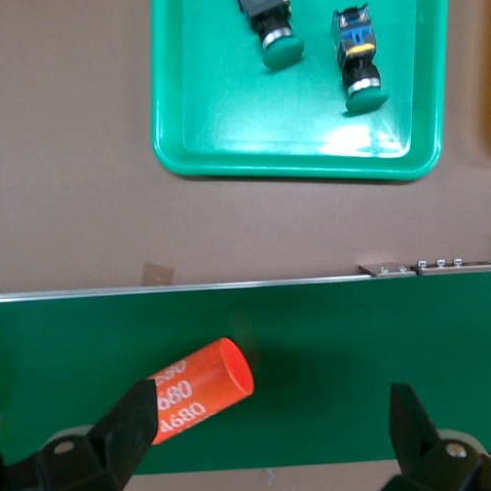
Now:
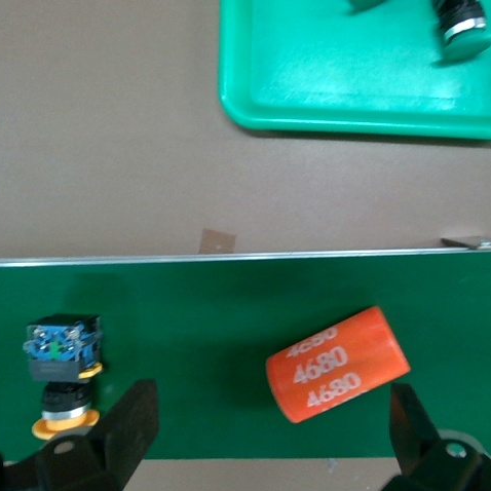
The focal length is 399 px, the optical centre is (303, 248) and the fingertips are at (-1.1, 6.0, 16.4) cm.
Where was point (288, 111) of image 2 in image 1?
[216, 158]
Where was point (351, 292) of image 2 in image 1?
[265, 317]
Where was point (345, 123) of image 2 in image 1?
[267, 168]
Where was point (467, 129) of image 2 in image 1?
[373, 171]
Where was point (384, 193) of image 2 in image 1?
[306, 227]
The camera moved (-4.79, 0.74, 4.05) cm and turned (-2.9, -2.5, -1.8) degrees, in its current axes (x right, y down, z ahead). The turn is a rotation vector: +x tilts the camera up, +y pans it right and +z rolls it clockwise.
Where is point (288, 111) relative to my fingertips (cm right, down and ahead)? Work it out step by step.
Same point in image 1: (216, 158)
Lens distortion: small
With the camera's turn undone = (216, 158) rotated by (2.9, 2.5, 1.8) degrees = (236, 135)
Parallax in x = 236 − 288 = -52 px
Pixels from centre = 236 − 303 = -67 px
Depth = (focal length × move right − pixels from centre × move ahead) ÷ parallax = (399 × (-4.79) − (-67) × 4.05) ÷ (-52) = (-1911.21 − (-271.35)) ÷ (-52) = -1639.86 ÷ (-52) = 31.5 cm
Right of the camera = (x − centre x) × depth ÷ focal length = (288 − 303) × 31.5 ÷ 399 = -1.2 cm
Down from the camera = (y − centre y) × depth ÷ focal length = (111 − 248) × 31.5 ÷ 399 = -10.8 cm
From the fingertips = (right, down, depth) − fingertips = (-1.2, -10.8, 31.5) − (-1.1, 6.0, 16.4) = (-0.1, -16.8, 15.1) cm
Is that point where the fingertips would close? no
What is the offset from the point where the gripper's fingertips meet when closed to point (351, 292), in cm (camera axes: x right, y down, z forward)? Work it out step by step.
Same point in image 1: (265, 317)
Lens distortion: small
With the camera's turn undone = (265, 317) rotated by (2.9, 2.5, 1.8) degrees = (281, 295)
Parallax in x = 281 − 351 = -70 px
Pixels from centre = 281 − 303 = -22 px
Depth = (focal length × move right − pixels from centre × move ahead) ÷ parallax = (399 × (-4.79) − (-22) × 4.05) ÷ (-70) = (-1911.21 − (-89.1)) ÷ (-70) = -1822.11 ÷ (-70) = 26.0 cm
Right of the camera = (x − centre x) × depth ÷ focal length = (351 − 303) × 26.0 ÷ 399 = 3.1 cm
Down from the camera = (y − centre y) × depth ÷ focal length = (292 − 248) × 26.0 ÷ 399 = 2.9 cm
From the fingertips = (right, down, depth) − fingertips = (3.1, 2.9, 26.0) − (-1.1, 6.0, 16.4) = (4.2, -3.1, 9.6) cm
Is that point where the fingertips would close? no
